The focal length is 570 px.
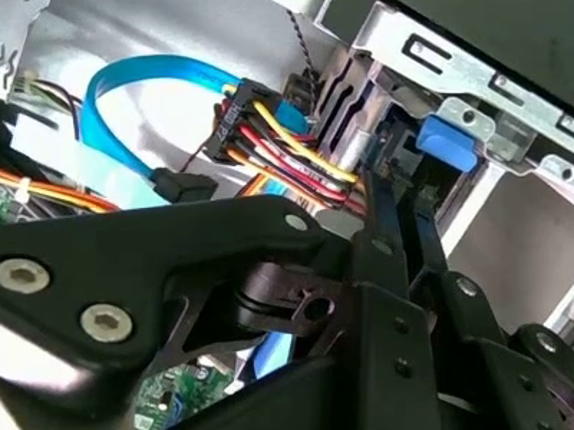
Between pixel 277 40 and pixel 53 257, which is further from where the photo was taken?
pixel 277 40

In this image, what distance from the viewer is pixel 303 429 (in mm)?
73

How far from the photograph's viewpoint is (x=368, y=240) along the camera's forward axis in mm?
119

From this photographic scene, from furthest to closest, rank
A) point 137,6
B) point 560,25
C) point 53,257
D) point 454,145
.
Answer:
point 137,6, point 454,145, point 560,25, point 53,257

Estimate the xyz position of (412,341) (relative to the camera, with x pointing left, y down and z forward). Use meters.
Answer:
(-0.020, 0.020, 0.088)

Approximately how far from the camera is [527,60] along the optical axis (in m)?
0.134

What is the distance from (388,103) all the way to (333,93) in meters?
0.079

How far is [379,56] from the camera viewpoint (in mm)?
138

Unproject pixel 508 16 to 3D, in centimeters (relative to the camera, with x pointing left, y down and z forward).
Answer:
(-5.2, -4.6, 13.0)

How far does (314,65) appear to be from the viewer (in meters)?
0.301

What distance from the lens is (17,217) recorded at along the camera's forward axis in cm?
31.1

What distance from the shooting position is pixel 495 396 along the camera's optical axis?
85 mm

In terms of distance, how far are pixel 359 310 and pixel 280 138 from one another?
78 millimetres

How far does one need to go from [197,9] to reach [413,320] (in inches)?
9.49

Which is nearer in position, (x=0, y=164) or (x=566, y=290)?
(x=566, y=290)

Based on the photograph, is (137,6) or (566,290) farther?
(137,6)

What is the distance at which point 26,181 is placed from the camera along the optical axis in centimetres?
21.7

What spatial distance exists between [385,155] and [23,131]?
9.3cm

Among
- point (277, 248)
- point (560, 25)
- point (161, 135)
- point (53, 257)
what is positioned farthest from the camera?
point (161, 135)

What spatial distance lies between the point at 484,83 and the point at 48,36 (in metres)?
0.237

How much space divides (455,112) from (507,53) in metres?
0.023

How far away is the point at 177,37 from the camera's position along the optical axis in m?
0.298

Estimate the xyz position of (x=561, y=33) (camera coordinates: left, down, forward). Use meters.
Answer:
(-0.065, -0.043, 0.131)
